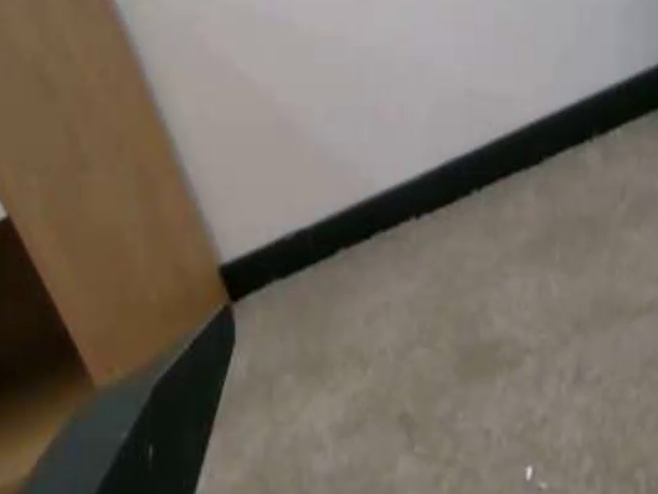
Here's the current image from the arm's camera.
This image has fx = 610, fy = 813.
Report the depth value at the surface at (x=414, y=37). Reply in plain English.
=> The surface at (x=414, y=37) is at a depth of 0.838 m.
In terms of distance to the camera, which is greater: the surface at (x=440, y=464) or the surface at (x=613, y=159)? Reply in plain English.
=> In this photo, of the surface at (x=440, y=464) and the surface at (x=613, y=159), the more distant one is the surface at (x=613, y=159).
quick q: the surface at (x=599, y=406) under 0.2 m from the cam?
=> No
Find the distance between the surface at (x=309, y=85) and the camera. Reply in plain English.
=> The surface at (x=309, y=85) sits 0.882 m from the camera.
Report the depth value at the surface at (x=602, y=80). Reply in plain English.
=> The depth of the surface at (x=602, y=80) is 0.818 m.
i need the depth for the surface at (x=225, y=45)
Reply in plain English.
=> The image puts the surface at (x=225, y=45) at a depth of 0.881 m.
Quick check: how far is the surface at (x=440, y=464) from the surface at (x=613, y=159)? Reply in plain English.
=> Taking depth into account, the surface at (x=440, y=464) and the surface at (x=613, y=159) are 0.432 m apart.
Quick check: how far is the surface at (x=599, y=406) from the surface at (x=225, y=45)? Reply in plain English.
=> The Euclidean distance from the surface at (x=599, y=406) to the surface at (x=225, y=45) measures 0.621 m.
